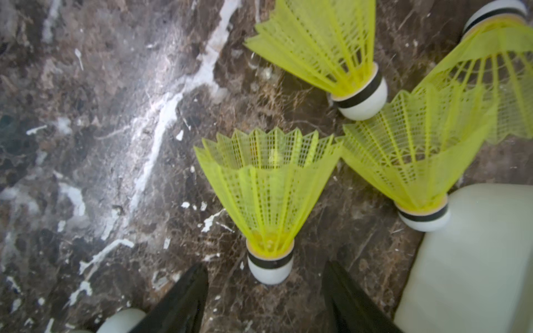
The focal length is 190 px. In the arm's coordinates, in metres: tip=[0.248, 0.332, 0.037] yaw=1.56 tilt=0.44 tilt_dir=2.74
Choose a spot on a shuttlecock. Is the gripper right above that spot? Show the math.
Shuttlecock: at (315, 37)
Going straight down, the gripper lands at: (259, 246)
Error right in the image ~ 0.016 m
Error up in the image ~ 0.100 m
Image right, in the arm's axes = (cos(yaw), sin(yaw)) = (cos(1.56), sin(1.56)) = (0.011, 1.000)
Image up, in the arm's axes = (-sin(yaw), cos(yaw)) = (-1.000, 0.011)
Move = error right * image right + error up * image up = 0.016 * (0.011, 1.000) + 0.100 * (-1.000, 0.011) = (-0.100, 0.017) m
Goal = tip + move = (0.248, 0.332) + (-0.100, 0.017) = (0.148, 0.349) m
Length of the move = sqrt((-0.100)**2 + 0.017**2) = 0.101 m
Lined up (within 0.02 m)? 0.101 >= 0.02, so no
